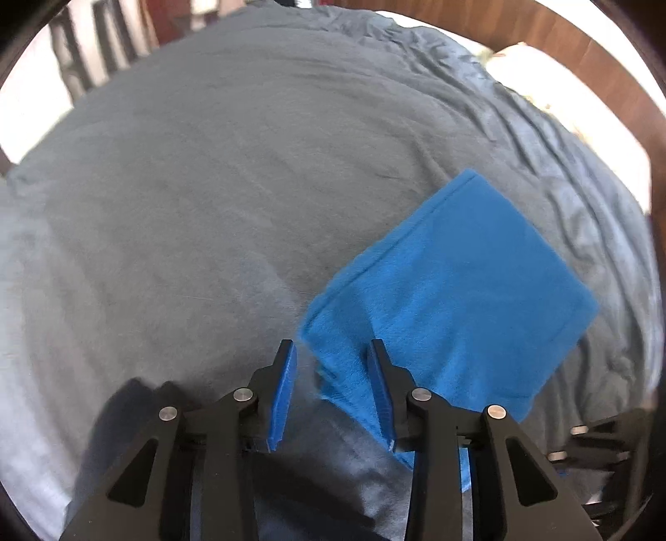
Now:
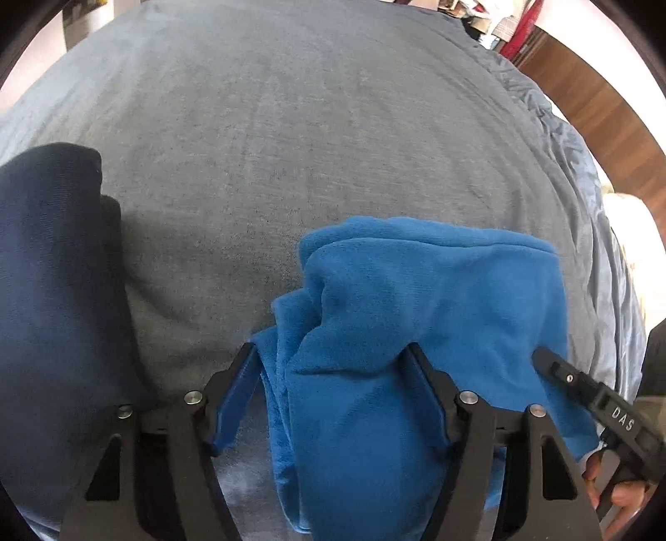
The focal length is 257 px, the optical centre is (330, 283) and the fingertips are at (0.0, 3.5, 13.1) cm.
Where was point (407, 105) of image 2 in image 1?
[282, 134]
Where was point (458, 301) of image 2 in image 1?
[418, 291]
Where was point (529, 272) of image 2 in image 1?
[463, 215]
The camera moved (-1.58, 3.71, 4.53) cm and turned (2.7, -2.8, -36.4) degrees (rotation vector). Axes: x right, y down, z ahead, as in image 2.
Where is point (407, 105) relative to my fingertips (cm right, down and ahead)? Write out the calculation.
Match in image 1: (282, 134)
Lens distortion: too large to triangulate
Estimated depth ≈ 20.3 cm
Right of the camera ≈ 7.8 cm
Down from the camera ≈ -17.8 cm
Offset = (right, down, depth) - fingertips = (7.8, -17.8, 20.3) - (0.0, 3.5, 13.1) = (7.8, -21.3, 7.2) cm
Would closing now pinch that exact spot? no
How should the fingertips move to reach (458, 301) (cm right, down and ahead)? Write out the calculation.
Match in image 1: (418, 291)
Lens distortion: too large to triangulate
Estimated depth ≈ 12.0 cm
Right of the camera ≈ 6.6 cm
Down from the camera ≈ 0.9 cm
Offset = (right, down, depth) - fingertips = (6.6, 0.9, 12.0) - (0.0, 3.5, 13.1) = (6.6, -2.6, -1.1) cm
Would closing now pinch that exact spot? no
